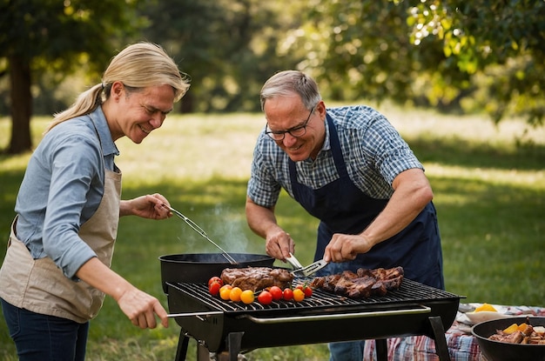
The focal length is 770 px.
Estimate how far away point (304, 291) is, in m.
3.51
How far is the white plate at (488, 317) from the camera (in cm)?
427.7
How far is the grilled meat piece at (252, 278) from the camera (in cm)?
350.4
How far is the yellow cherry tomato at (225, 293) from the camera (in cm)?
333.0
